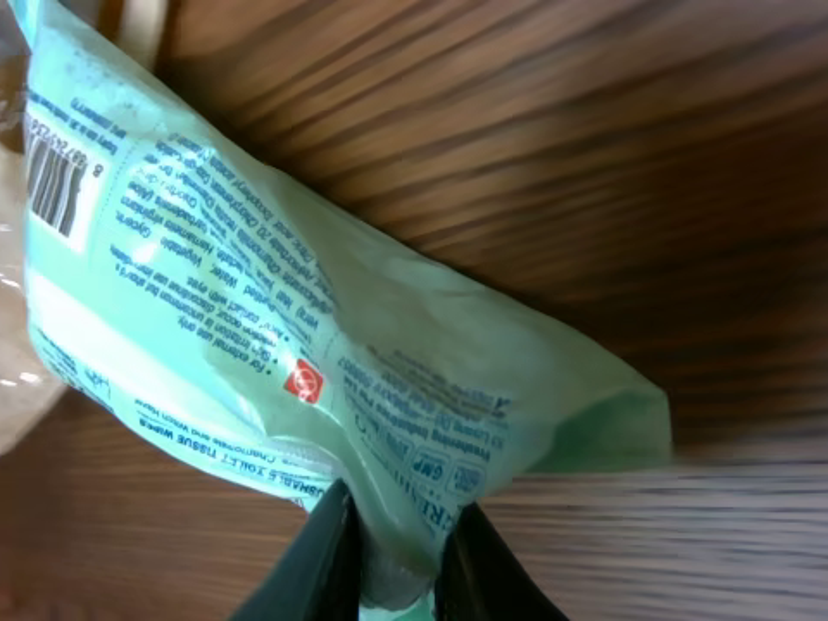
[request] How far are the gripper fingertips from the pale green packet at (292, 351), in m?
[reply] 0.034 metres
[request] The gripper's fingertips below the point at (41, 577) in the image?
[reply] no
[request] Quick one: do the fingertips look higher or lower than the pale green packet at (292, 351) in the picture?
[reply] lower
